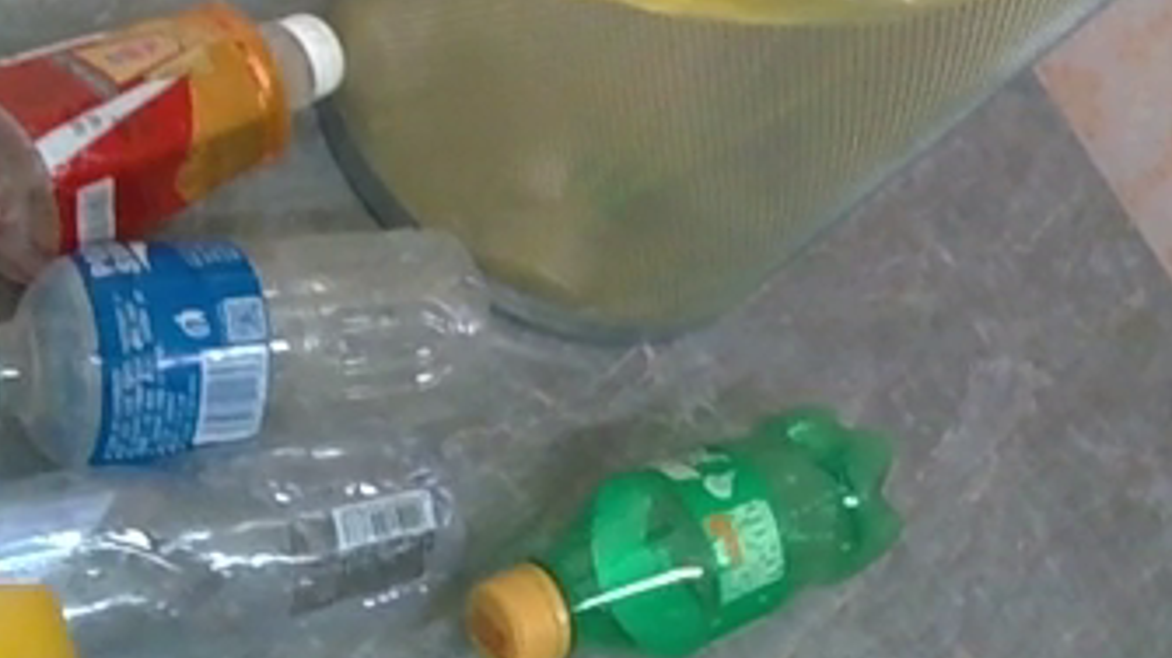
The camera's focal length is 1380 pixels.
Q: Treating the image as a 2D array with row 0 at the bottom, is the blue-labelled bottle seen at [197, 341] in a higher-numbered row than the green bottle seen at [708, 551]?
A: yes
Q: Suppose the green bottle seen at [708, 551] gets packed so it sits right over the blue-labelled bottle seen at [197, 341]. In the photo, does the green bottle seen at [708, 551] move left or right?
A: left
Q: If you're looking at the blue-labelled bottle seen at [197, 341] in the image and want to look at the green bottle seen at [708, 551] next, which way do you shift your gaze, right or left?
A: right
